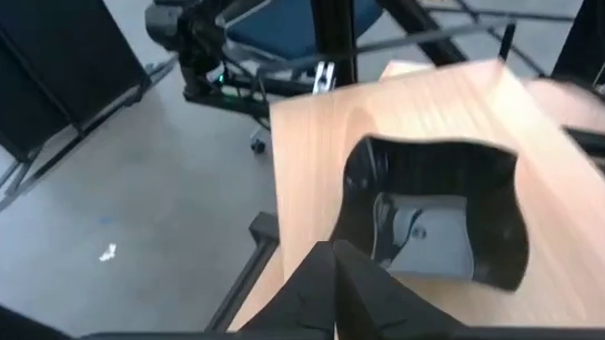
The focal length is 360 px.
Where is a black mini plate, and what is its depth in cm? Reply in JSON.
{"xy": [431, 219], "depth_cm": 20.1}
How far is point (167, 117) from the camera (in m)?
2.017
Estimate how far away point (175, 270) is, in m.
1.374
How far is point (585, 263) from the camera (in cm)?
18.1
